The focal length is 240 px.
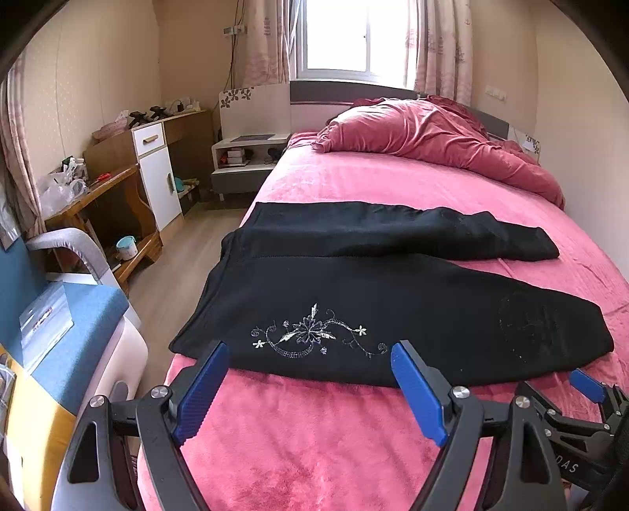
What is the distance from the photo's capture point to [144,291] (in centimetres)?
92.7

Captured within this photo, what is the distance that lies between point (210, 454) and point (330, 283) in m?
0.246

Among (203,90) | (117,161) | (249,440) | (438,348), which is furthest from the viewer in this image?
(203,90)

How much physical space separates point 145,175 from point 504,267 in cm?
145.7

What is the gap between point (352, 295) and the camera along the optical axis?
30.6 centimetres

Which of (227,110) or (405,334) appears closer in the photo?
(405,334)

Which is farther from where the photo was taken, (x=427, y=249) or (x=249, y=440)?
(x=427, y=249)

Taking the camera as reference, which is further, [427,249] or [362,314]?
[427,249]

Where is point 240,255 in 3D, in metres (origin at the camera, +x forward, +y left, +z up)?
(0.366, 0.106, 0.027)

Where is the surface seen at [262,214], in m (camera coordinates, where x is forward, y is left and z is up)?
(0.480, 0.096, 0.118)

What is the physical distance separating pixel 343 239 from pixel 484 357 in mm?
266

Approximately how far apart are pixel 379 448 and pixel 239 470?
124 mm

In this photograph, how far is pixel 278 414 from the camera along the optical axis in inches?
7.70

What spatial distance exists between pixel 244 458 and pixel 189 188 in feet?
5.668

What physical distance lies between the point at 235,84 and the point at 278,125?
494 millimetres

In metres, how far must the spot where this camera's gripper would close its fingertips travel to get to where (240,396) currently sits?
0.133

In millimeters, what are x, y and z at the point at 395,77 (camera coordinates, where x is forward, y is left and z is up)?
(1346, -670, 1519)

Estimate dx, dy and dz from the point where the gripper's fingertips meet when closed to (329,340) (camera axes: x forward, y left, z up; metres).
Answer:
(0.123, -0.022, -0.039)

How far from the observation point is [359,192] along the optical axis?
0.585m

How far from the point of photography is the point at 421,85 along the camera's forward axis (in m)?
1.288

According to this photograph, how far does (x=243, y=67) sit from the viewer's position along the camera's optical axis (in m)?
1.234

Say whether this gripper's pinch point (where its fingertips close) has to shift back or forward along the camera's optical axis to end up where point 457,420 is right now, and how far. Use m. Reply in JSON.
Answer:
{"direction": "back", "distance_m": 0.074}

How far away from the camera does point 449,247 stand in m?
0.363

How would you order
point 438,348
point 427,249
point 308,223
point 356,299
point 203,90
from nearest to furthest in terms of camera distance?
point 438,348 < point 356,299 < point 427,249 < point 308,223 < point 203,90

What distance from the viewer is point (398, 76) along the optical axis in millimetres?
1336

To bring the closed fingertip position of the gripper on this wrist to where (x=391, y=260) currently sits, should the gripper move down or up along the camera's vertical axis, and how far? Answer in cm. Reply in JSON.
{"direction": "up", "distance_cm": 5.2}

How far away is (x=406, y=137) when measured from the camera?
0.909 metres
